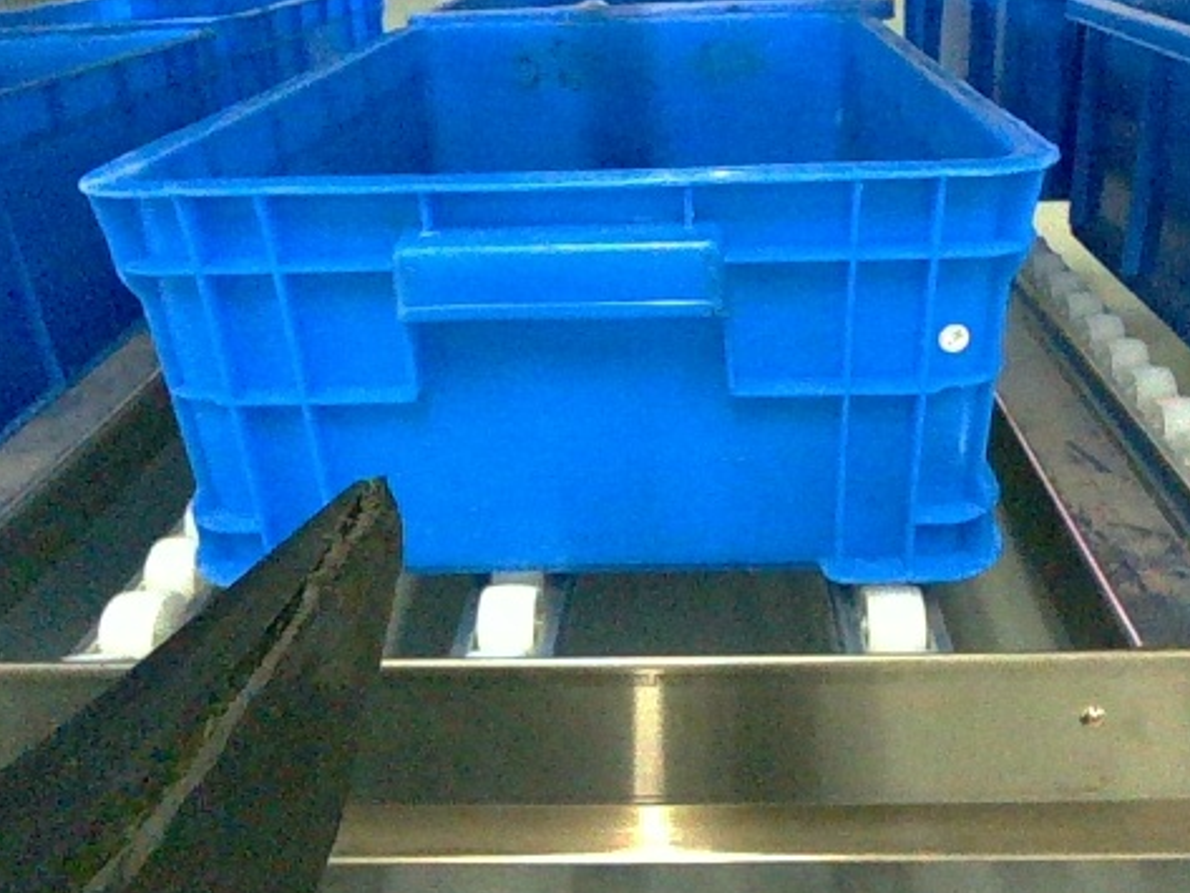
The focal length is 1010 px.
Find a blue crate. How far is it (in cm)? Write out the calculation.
Location: (617, 282)
Endpoints: (142, 296), (1005, 296)
Span in the image = 1005 - 142 = 863 px
Physical span ≈ 29.0 cm
Distance = focal length × physical span / span in the image = 1010 × 29.0 / 863 = 33.9 cm
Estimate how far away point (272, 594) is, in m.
0.080
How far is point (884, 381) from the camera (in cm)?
34.0
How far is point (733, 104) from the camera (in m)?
0.715
